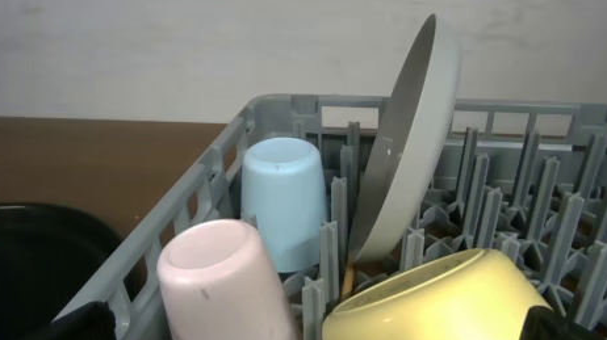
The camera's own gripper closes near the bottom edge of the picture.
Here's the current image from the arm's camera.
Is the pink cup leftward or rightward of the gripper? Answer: Left
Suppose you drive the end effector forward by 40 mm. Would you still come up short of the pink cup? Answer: Yes
